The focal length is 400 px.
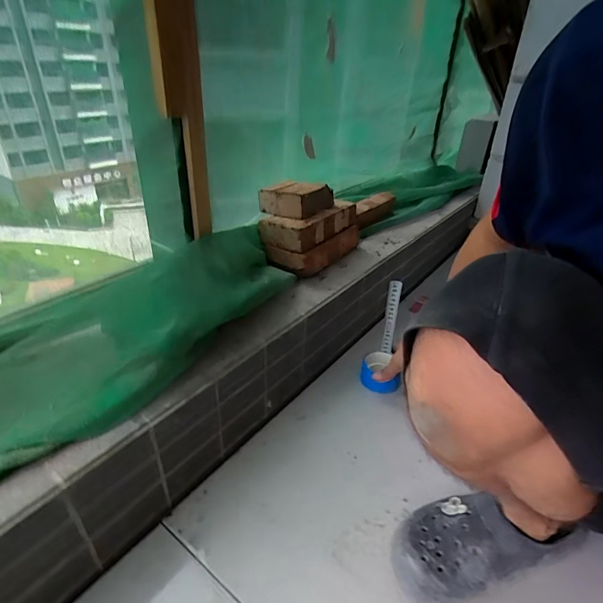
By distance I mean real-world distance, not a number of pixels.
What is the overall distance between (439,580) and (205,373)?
365 millimetres

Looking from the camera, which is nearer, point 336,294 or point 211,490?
point 211,490

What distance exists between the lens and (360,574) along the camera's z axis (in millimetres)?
481

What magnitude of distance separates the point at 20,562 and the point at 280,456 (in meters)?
0.34

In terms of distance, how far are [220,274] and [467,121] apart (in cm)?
136.9

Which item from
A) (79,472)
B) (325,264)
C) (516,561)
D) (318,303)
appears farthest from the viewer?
(325,264)

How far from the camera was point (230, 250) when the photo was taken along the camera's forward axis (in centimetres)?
64.6

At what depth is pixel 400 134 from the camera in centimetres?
115.0

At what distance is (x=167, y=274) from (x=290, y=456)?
1.098 ft

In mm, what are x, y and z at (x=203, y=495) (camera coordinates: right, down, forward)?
(-136, 271, 554)

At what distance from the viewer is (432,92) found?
1.19 metres

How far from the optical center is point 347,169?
43.15 inches

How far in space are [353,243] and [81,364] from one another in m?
0.59

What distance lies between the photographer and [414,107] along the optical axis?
1.16 metres

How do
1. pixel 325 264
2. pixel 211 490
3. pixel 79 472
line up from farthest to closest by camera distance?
pixel 325 264, pixel 211 490, pixel 79 472

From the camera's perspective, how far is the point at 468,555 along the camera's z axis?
452mm

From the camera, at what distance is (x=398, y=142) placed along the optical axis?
1162mm

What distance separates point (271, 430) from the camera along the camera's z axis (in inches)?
26.08

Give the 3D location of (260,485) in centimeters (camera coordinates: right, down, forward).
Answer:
(-6.0, 26.7, 57.6)

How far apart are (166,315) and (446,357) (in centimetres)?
36.7

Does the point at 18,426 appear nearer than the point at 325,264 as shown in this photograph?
Yes

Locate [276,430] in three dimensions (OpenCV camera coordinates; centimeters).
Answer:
(-4.1, 21.6, 66.2)
